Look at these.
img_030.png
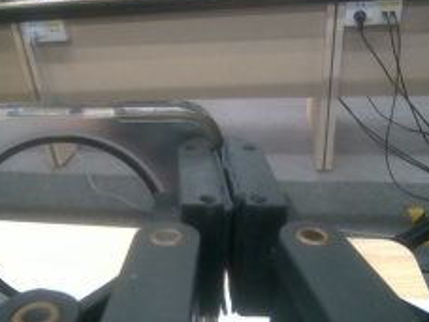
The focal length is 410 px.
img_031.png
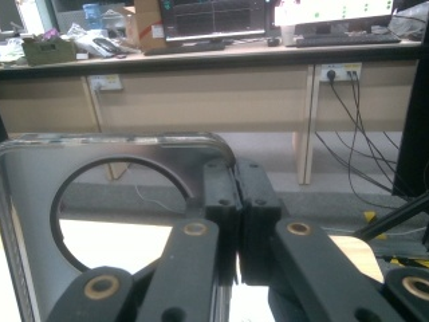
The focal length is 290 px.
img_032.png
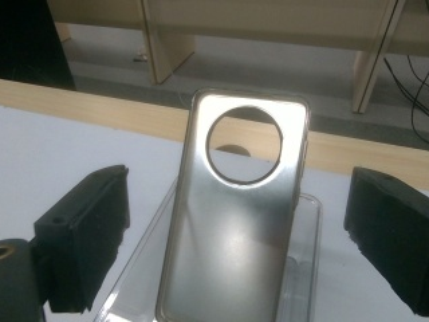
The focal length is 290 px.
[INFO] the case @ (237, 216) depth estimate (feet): 0.6
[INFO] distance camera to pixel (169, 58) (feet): 6.1
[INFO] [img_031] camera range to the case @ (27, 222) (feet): 0.4
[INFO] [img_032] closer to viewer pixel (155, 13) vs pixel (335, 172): pixel (335, 172)
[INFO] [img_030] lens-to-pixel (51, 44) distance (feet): 5.1
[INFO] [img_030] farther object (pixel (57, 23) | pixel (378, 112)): pixel (378, 112)
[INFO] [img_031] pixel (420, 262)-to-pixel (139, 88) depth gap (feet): 1.4
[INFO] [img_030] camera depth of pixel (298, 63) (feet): 5.0
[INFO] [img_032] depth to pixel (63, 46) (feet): 7.9
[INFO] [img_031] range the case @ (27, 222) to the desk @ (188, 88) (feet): 4.8
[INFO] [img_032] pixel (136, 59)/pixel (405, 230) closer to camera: pixel (405, 230)
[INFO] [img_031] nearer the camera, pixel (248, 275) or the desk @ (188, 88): pixel (248, 275)
